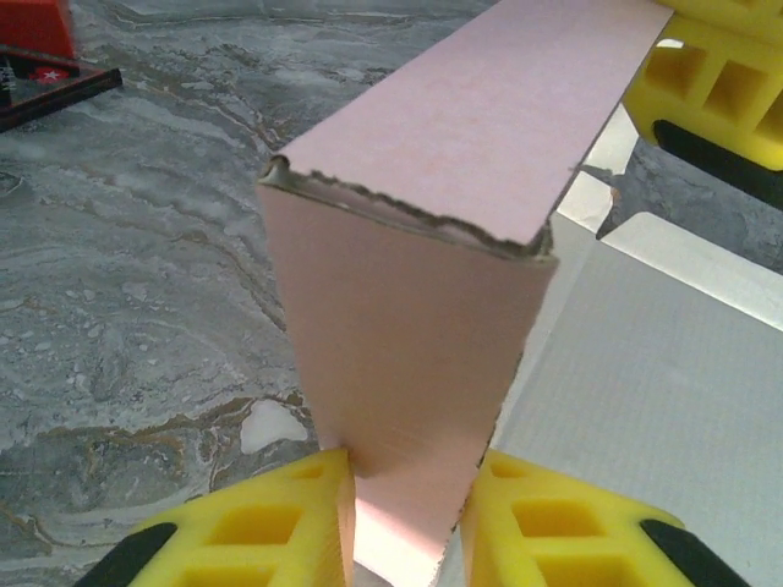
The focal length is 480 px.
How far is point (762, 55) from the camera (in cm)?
8.6
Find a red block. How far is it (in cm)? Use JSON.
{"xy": [33, 25], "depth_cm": 23.9}
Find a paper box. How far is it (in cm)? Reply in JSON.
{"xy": [409, 207], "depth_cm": 4.4}
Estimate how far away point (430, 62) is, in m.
0.06
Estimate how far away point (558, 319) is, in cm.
21.6
